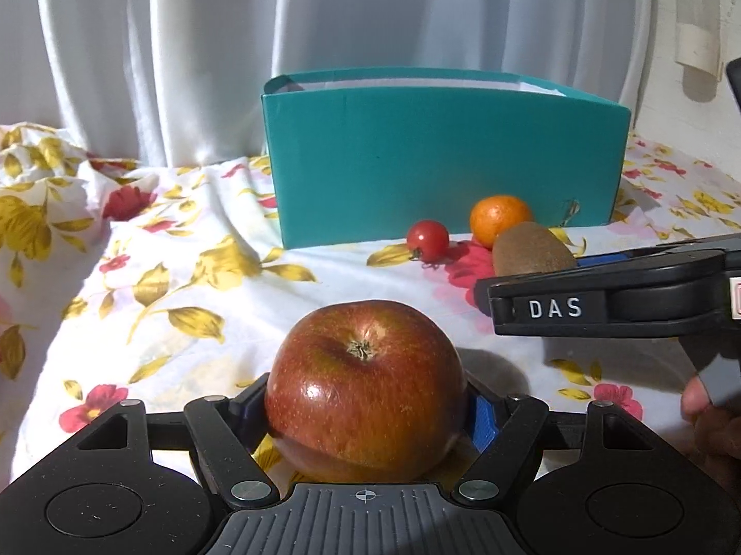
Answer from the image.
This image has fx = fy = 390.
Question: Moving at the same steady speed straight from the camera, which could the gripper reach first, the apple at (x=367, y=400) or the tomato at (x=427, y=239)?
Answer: the apple

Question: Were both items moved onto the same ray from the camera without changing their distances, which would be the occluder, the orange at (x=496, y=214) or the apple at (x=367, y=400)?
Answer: the apple

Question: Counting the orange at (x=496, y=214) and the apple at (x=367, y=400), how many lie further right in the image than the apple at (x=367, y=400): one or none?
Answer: one

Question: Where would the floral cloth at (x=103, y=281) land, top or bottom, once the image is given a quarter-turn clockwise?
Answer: top

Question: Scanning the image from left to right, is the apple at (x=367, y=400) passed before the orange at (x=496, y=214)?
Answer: yes

